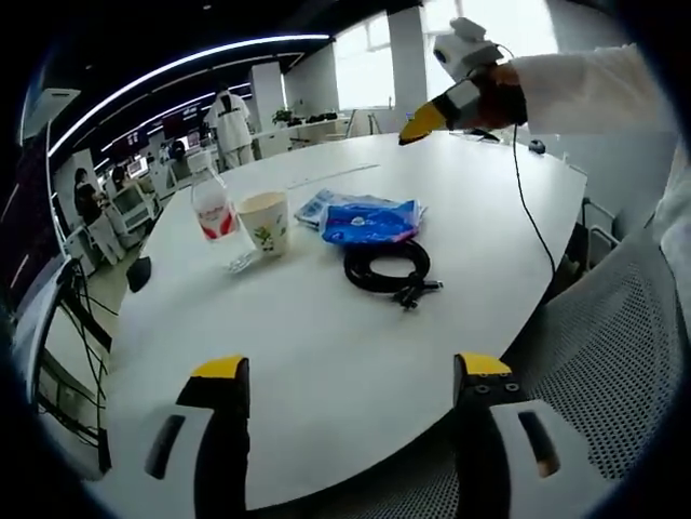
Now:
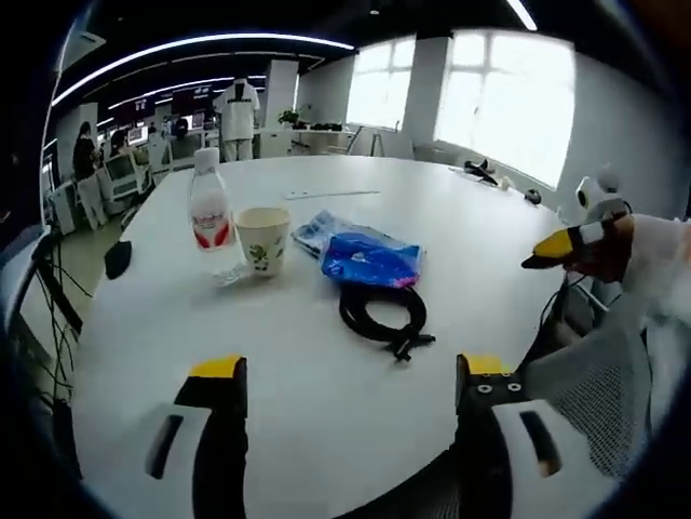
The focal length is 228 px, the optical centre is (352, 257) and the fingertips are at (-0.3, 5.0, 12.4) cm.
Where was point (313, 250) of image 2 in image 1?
[316, 224]
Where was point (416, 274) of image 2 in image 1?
[414, 226]
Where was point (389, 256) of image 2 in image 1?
[387, 215]
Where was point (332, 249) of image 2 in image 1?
[331, 218]
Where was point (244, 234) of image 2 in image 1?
[247, 220]
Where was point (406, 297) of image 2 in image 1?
[409, 250]
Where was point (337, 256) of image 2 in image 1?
[337, 224]
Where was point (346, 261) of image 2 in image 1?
[346, 226]
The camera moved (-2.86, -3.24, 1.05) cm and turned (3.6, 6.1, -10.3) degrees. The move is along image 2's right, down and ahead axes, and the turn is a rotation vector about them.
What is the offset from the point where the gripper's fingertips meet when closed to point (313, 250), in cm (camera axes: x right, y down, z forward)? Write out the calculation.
In image 1: (316, 224)
Lens distortion: small
Without the rotation = (316, 224) rotated by (-3.6, -6.1, 10.3) degrees = (296, 230)
Disparity in y = 230 − 250 = -20 px
Pixels from centre = 230 − 257 = -27 px
Depth = (focal length × move down − pixels from centre × move ahead) ÷ disparity = (228 × (-3.24) − (-27) × 1.05) ÷ (-20) = (-738.72 − (-28.35)) ÷ (-20) = -710.37 ÷ (-20) = 35.5 cm
Right of the camera = (x − centre x) × depth ÷ focal length = (313 − 352) × 35.5 ÷ 228 = -6.1 cm
Down from the camera = (y − centre y) × depth ÷ focal length = (250 − 257) × 35.5 ÷ 228 = -1.1 cm
Offset = (right, down, depth) − fingertips = (-6.1, -1.1, 35.5) − (-0.3, 5.0, 12.4) = (-5.8, -6.1, 23.1) cm
Between the fingers? no
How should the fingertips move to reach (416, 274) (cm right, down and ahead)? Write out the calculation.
In image 1: (414, 226)
Lens distortion: small
Without the rotation = (414, 226) rotated by (-3.6, -6.1, 10.3) degrees = (392, 250)
Disparity in x = 392 − 416 = -24 px
Pixels from centre = 392 − 352 = 40 px
Depth = (focal length × move right − pixels from centre × move ahead) ÷ disparity = (228 × (-2.86) − 40 × 1.05) ÷ (-24) = (-652.08 − 42) ÷ (-24) = -694.08 ÷ (-24) = 28.9 cm
Right of the camera ≈ 8.3 cm
Down from the camera ≈ 2.1 cm
Offset = (right, down, depth) − fingertips = (8.3, 2.1, 28.9) − (-0.3, 5.0, 12.4) = (8.6, -2.9, 16.5) cm
Between the fingers? no
